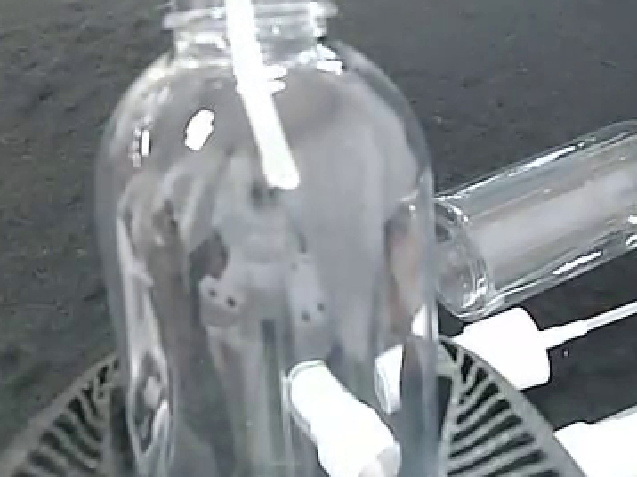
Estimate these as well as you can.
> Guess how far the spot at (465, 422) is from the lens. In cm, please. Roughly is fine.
14 cm
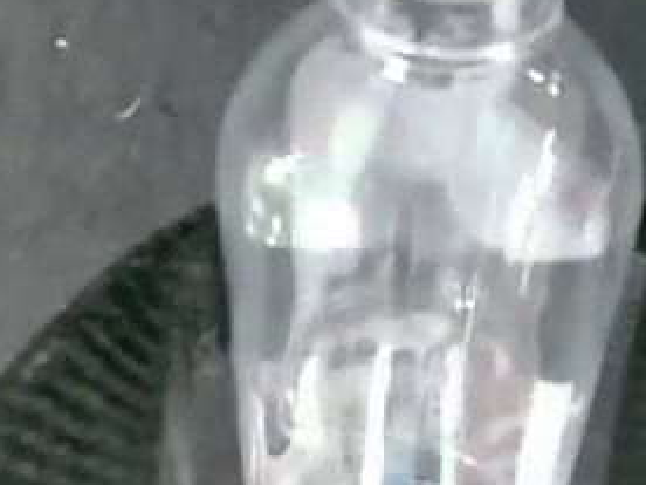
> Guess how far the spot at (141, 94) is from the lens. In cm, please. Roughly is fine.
13 cm
